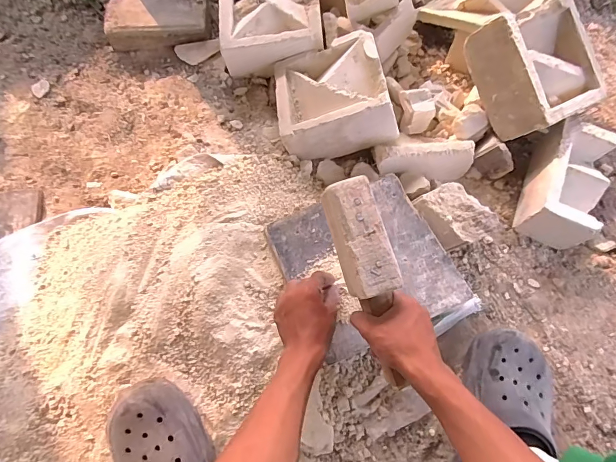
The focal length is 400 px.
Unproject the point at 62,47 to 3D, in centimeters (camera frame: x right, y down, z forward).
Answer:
(-53.3, -39.9, 85.8)

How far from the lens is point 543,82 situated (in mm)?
664

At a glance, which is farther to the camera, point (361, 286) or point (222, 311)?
point (222, 311)

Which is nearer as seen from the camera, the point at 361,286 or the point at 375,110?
the point at 361,286

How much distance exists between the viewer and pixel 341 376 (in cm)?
59.5

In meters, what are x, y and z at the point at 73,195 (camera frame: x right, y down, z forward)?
(-0.438, -0.065, 0.736)

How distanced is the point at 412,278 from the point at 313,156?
0.287m

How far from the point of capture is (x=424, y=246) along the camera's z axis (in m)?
0.634

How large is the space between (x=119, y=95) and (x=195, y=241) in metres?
0.402

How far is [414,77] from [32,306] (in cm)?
83.6

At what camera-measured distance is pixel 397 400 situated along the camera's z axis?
600 millimetres

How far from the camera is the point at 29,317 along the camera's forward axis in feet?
2.051

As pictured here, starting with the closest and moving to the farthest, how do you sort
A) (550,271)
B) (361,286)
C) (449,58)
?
(361,286) → (550,271) → (449,58)

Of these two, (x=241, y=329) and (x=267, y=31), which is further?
(x=267, y=31)

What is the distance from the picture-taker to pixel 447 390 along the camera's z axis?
0.380 m

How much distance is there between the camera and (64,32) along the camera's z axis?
87.8 centimetres

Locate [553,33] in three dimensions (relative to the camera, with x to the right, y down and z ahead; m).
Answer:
(0.439, -0.355, 0.714)

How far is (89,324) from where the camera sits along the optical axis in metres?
0.585

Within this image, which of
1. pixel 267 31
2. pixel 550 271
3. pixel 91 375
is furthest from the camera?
pixel 267 31

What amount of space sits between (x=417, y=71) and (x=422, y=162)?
27.9 cm

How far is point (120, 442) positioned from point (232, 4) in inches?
30.55

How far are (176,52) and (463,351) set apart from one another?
2.631ft

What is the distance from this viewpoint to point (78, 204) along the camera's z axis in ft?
2.393
